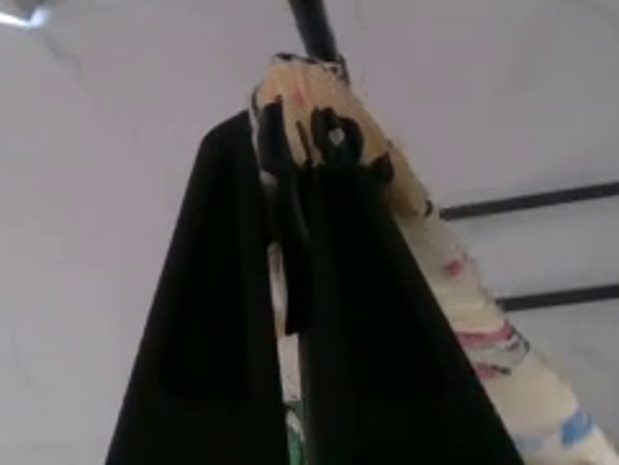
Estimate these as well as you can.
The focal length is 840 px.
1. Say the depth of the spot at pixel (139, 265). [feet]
4.2
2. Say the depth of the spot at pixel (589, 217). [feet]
4.0
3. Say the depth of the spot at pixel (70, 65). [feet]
4.8
